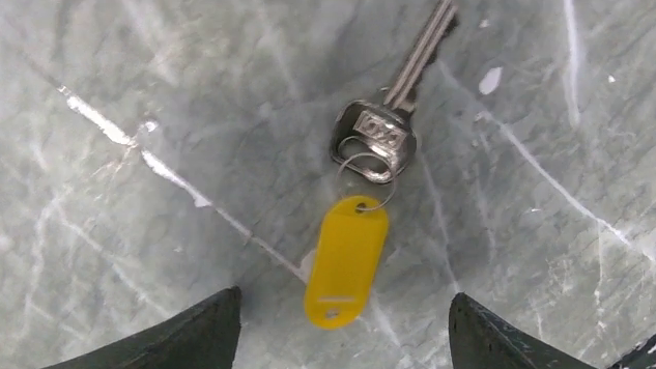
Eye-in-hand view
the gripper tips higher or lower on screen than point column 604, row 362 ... higher
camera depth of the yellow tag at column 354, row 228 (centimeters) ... 14
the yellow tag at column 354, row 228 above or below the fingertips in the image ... above
